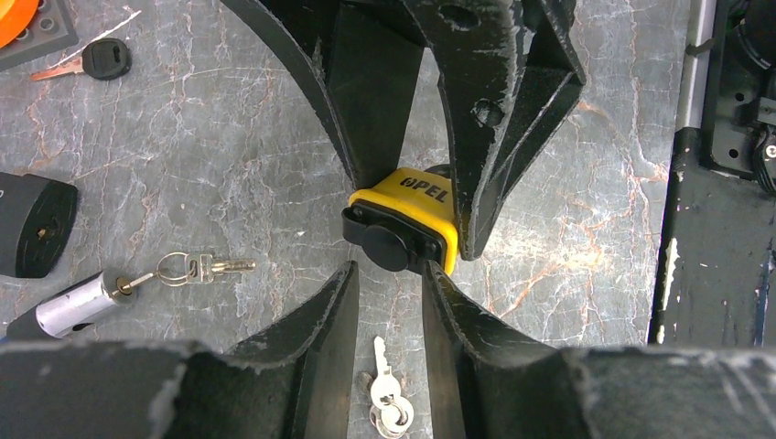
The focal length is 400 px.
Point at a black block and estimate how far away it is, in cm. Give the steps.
Pixel: (32, 225)
Endpoints: (39, 176), (39, 278)
Size in pixels = 278 − 176 = 102 px
Physical size ≈ 5.8 cm
Distance = focal length × physical size ÷ size in pixels = 400 × 5.8 ÷ 102 = 22.7 cm
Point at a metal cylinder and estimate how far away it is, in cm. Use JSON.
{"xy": [73, 304], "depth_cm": 20.9}
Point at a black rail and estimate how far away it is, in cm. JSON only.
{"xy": [709, 275], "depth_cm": 24.8}
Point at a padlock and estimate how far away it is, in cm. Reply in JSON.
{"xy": [402, 220], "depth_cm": 15.2}
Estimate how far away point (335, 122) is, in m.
0.14
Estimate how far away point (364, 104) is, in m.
0.15
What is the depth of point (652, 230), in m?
0.25
